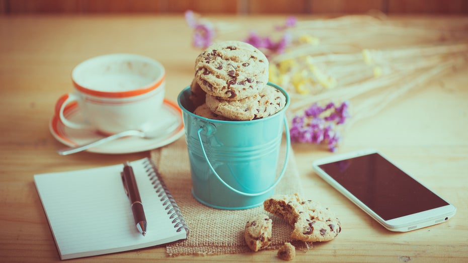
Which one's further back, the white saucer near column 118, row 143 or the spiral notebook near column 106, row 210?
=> The white saucer
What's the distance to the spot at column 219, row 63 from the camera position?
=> 55.2 cm
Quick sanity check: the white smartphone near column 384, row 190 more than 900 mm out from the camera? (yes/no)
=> No
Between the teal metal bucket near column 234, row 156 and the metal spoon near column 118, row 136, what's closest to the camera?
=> The teal metal bucket
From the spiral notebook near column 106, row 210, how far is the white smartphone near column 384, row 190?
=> 23.6 cm
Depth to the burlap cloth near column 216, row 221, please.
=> 57.4 cm
